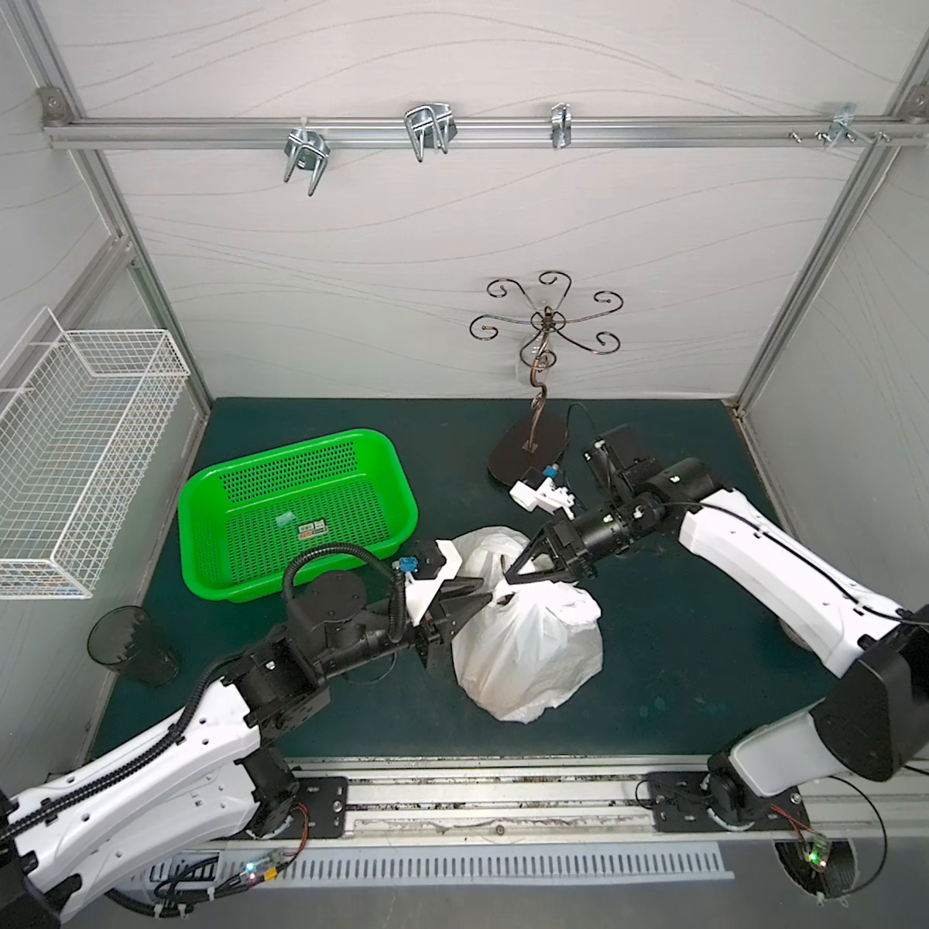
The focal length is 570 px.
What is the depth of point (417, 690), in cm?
85.4
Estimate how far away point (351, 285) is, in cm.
105.2
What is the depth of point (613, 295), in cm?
93.5
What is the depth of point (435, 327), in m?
1.111
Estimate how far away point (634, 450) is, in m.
0.646
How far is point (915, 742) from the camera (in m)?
0.449
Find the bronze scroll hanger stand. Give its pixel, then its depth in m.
(531, 448), 1.131 m
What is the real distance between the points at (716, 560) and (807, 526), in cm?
67.2
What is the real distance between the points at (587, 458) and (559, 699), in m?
0.386
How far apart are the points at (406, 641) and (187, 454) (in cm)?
78.2
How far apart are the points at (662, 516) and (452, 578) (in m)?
0.224
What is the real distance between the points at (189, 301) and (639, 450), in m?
0.875
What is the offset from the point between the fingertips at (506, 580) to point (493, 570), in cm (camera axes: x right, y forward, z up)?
-1.4, 3.0, 0.5
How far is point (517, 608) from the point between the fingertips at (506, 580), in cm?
3.7
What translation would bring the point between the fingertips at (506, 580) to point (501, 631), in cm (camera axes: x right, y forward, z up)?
-0.7, -0.3, -6.2
